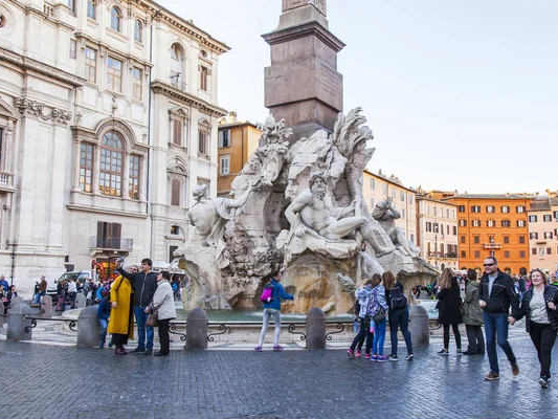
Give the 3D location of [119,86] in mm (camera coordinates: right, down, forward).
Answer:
(-10373, -8019, 38530)

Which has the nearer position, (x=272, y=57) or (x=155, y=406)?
(x=155, y=406)

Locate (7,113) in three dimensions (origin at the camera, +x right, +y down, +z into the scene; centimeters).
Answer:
(-1418, -501, 3087)

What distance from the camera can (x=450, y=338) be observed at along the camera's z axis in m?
10.7

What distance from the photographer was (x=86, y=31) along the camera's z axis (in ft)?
118

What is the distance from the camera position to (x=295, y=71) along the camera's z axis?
14300mm

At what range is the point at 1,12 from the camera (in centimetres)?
3114

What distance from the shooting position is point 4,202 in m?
30.7

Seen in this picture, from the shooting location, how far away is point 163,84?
40202mm

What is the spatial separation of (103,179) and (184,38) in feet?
42.9

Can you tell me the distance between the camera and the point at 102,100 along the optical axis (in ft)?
121

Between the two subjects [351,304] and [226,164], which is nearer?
[351,304]

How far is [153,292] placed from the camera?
348 inches

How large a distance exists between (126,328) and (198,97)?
36.1 metres

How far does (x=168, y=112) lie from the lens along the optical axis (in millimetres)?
41265

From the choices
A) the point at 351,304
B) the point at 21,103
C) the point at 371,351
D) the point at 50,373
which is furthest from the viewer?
the point at 21,103

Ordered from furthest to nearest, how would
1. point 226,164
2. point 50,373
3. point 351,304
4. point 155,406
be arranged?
point 226,164
point 351,304
point 50,373
point 155,406

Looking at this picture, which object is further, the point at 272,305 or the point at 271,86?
the point at 271,86

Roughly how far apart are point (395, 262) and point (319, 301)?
6.84ft

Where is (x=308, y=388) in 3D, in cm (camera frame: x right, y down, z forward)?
(32, 193, 641)

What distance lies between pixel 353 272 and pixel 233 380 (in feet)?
18.1

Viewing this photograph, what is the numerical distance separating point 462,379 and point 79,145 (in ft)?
105

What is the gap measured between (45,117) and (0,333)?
76.3 ft
